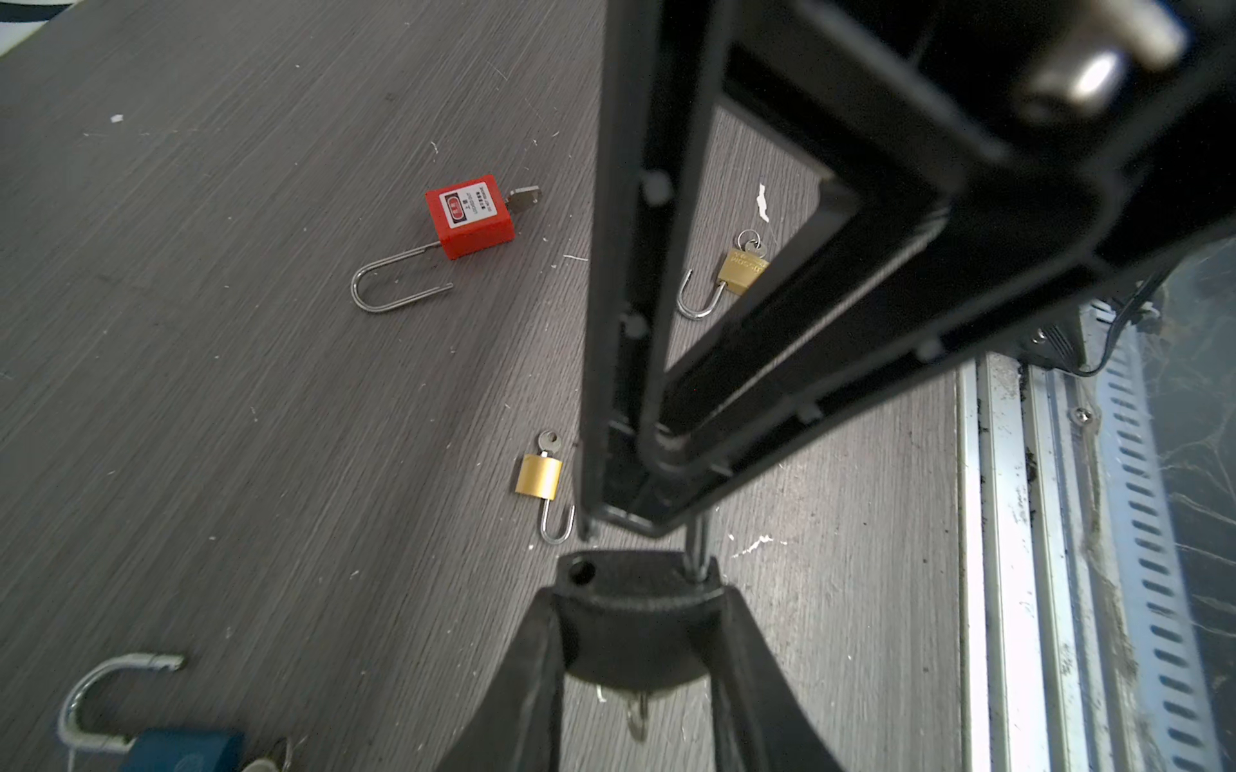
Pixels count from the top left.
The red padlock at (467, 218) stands 2.2 cm high.
